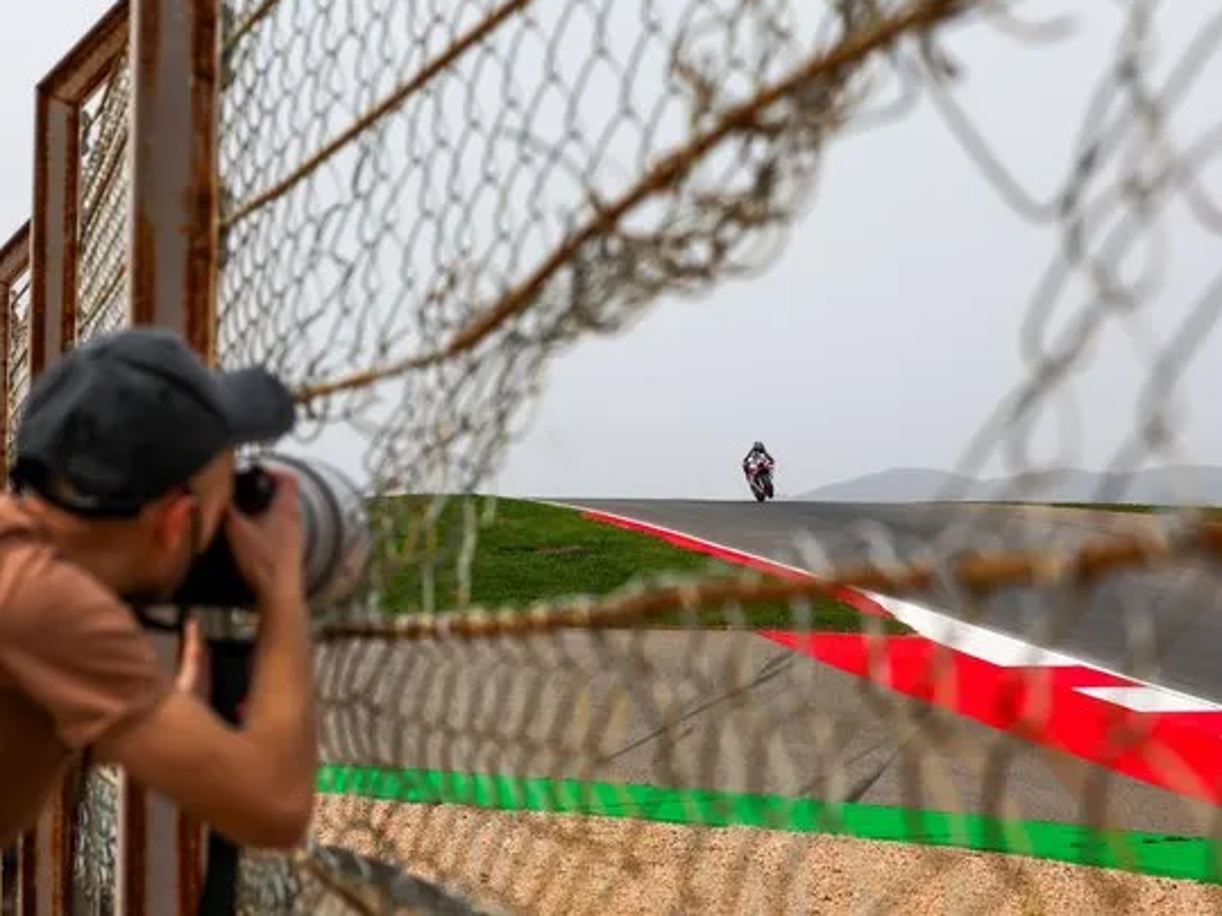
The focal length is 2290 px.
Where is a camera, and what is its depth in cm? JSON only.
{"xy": [320, 538], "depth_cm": 214.6}
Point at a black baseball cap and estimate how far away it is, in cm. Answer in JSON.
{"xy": [137, 420], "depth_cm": 199.9}
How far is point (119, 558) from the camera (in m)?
2.062
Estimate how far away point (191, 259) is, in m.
2.514
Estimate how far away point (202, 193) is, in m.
2.514
